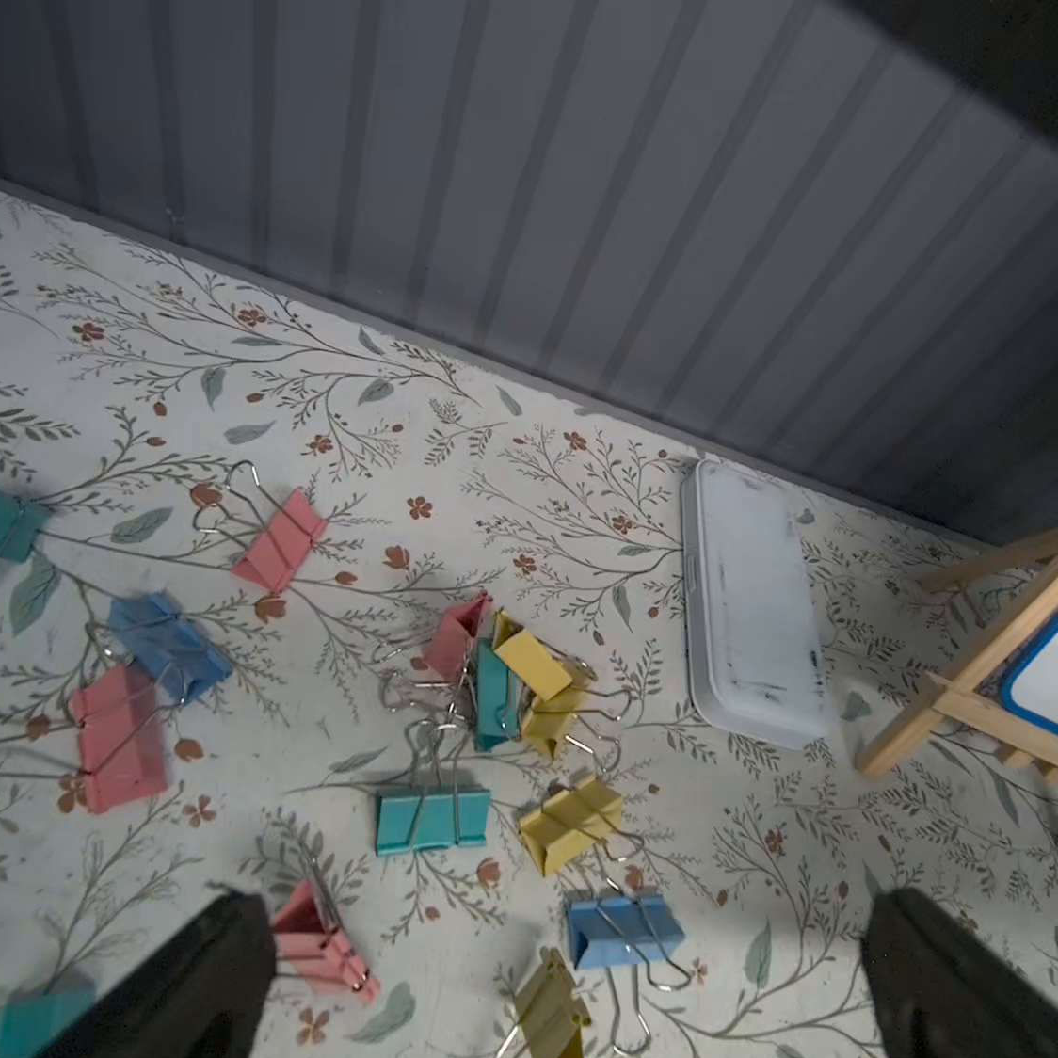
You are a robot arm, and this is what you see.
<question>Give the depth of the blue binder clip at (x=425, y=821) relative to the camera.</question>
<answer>292 millimetres.</answer>
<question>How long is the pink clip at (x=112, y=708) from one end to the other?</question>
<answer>51 millimetres.</answer>
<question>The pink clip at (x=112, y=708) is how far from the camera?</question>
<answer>262 millimetres.</answer>
